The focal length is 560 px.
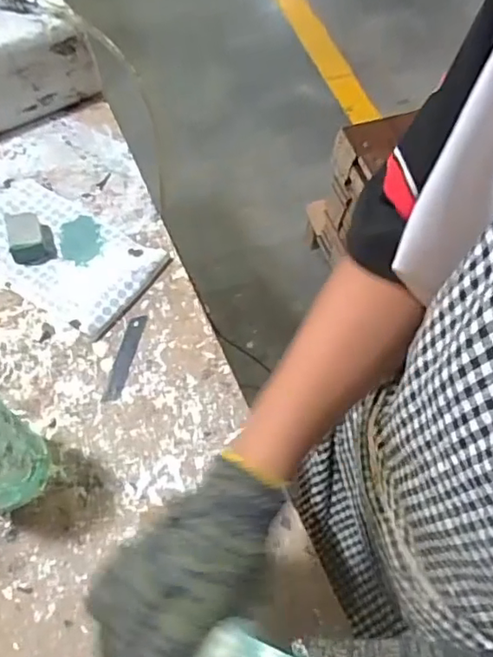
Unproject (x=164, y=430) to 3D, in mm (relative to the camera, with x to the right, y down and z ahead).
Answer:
(-80, 101, 538)

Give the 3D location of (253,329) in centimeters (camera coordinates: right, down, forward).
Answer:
(1.9, 1.4, 157.7)

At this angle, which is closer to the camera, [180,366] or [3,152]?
[180,366]

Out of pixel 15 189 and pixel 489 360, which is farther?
pixel 15 189

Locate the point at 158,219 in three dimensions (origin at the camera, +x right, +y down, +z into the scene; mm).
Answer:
(-100, -118, 662)

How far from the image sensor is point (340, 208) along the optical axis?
146.4cm

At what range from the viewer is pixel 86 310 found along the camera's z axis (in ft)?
1.926

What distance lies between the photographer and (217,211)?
1.837 m

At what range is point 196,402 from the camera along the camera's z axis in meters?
0.551

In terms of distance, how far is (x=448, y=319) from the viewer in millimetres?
285

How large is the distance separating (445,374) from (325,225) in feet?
4.333

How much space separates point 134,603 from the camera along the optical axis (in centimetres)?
30.9

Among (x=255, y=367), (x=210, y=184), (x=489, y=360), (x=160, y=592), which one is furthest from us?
(x=210, y=184)

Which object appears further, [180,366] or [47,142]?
[47,142]

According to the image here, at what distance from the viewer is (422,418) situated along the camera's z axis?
1.014 ft

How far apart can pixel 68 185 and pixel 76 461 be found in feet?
1.124

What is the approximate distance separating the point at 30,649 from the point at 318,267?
1.461 m

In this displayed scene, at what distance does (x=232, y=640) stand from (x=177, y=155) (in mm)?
1788

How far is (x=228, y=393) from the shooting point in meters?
0.555

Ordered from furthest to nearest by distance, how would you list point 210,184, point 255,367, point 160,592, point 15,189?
point 210,184 > point 255,367 > point 15,189 > point 160,592

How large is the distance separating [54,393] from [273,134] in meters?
1.736

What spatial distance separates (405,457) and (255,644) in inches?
5.56

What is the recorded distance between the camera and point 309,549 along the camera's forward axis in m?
0.481
